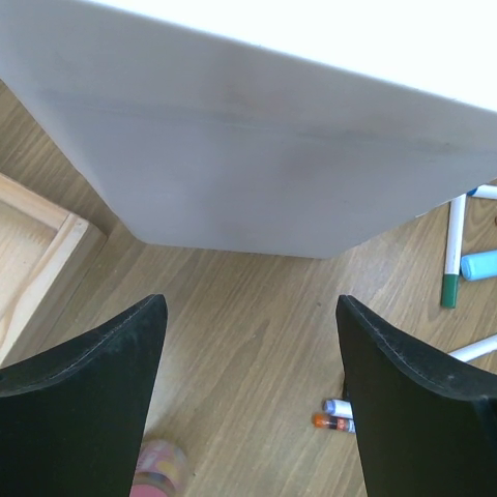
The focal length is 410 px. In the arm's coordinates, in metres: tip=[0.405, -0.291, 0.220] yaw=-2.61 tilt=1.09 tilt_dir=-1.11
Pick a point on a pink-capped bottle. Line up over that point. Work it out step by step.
Pink-capped bottle: pixel (163, 468)
Where the gripper would land: (228, 325)
Gap right in the image ≈ -0.043 m
Gap up in the image ≈ -0.095 m
Image right, in the arm's axes = (cos(yaw), sin(yaw)) = (cos(-2.61), sin(-2.61)) = (-0.862, -0.507)
Image up, in the arm's axes = (-sin(yaw), cos(yaw)) = (0.507, -0.862)
Move = gap right × image right + gap up × image up = -0.043 × (-0.862, -0.507) + (-0.095) × (0.507, -0.862) = (-0.011, 0.104) m
Goal = tip + move = (0.405, -0.291) + (-0.011, 0.104) = (0.394, -0.187) m
Distance to move = √((-0.011)² + 0.104²) = 0.105 m
Lined up to begin with (within 0.02 m)? 0.105 ≥ 0.02, so no
